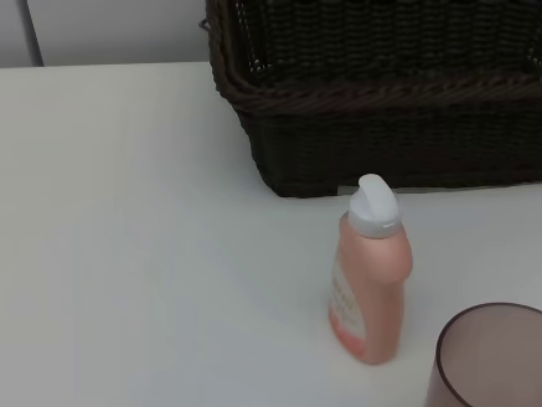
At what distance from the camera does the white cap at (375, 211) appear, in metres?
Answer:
Around 0.390m.
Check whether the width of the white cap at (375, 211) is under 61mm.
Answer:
Yes.
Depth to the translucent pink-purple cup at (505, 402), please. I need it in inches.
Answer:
Around 15.9in.
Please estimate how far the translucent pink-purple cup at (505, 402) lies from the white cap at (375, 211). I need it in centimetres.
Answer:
Around 12.4cm.
